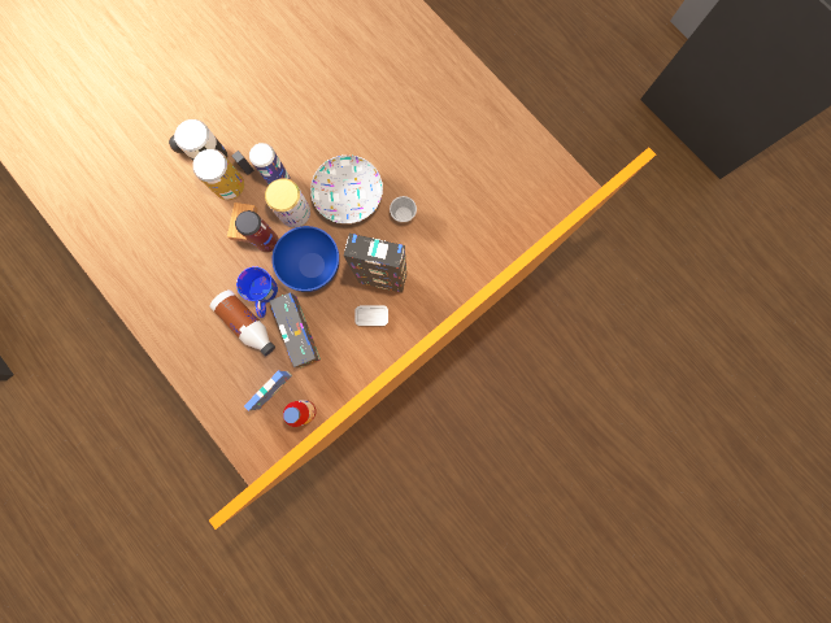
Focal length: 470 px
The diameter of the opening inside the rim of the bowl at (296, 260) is 0.136m.
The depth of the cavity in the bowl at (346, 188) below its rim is 0.044m.
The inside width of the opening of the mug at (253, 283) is 0.072m.
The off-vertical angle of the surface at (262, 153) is 89 deg.
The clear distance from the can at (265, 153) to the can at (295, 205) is 0.024m.
